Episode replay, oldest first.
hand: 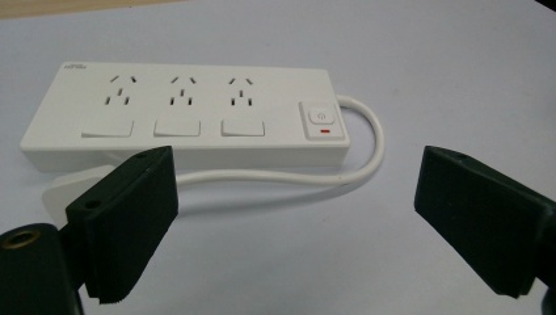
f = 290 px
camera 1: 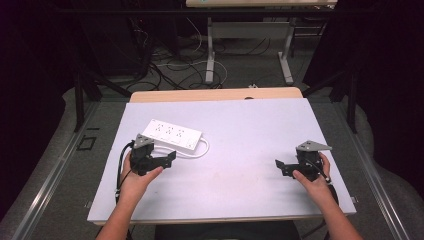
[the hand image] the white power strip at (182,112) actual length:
8.3 inches
